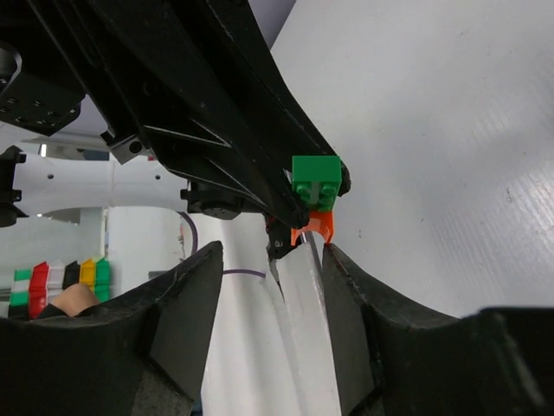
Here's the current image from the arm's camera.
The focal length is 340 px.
1. Estimate the camera's range to the spot at pixel (220, 120).
(A) 56 millimeters (B) 114 millimeters
(B) 114 millimeters
2. Estimate the camera's range to the spot at pixel (165, 124).
(A) 141 millimeters (B) 67 millimeters
(A) 141 millimeters
3. Estimate the camera's range to the spot at pixel (403, 48).
(A) 483 millimeters (B) 342 millimeters (C) 243 millimeters
(B) 342 millimeters
